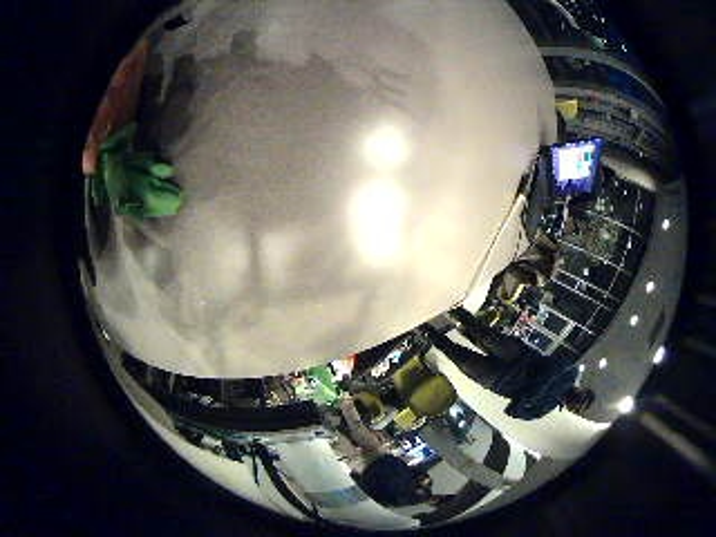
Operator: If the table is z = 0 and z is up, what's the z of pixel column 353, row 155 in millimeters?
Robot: About 0 mm
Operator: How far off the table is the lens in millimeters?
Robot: About 120 mm
